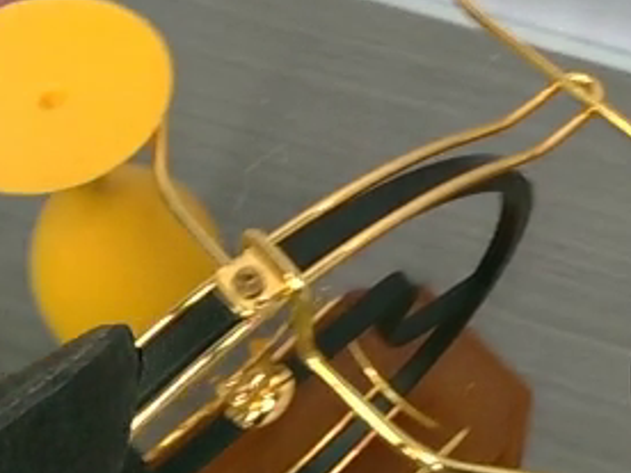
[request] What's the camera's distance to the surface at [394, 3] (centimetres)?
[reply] 63.5 centimetres
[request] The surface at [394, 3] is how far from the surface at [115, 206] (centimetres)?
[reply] 36.5 centimetres
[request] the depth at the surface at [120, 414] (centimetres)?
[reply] 14.5 centimetres
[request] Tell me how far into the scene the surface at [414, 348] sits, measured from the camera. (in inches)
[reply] 19.1 inches
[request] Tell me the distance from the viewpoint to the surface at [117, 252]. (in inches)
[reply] 13.2 inches
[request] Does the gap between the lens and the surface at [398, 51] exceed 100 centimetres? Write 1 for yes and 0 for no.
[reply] 0
